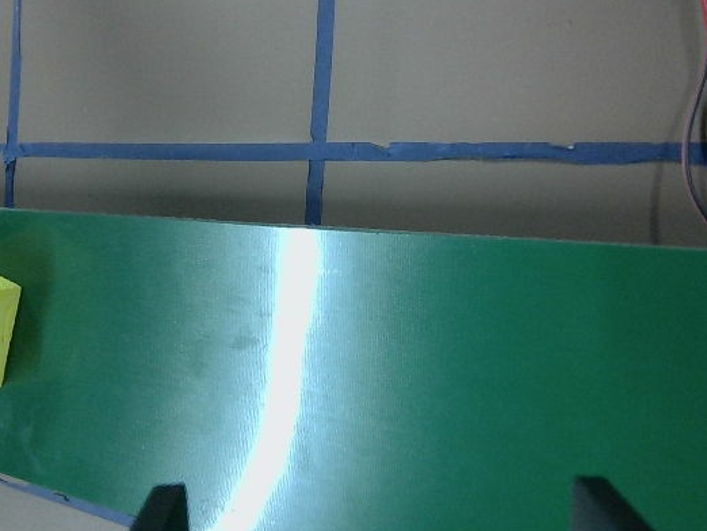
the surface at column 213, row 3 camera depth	37cm.
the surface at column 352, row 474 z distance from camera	26cm.
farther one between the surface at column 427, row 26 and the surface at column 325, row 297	The surface at column 427, row 26.
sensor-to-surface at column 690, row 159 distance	27cm.
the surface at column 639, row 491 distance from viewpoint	22cm.
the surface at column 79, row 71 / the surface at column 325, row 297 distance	27cm.
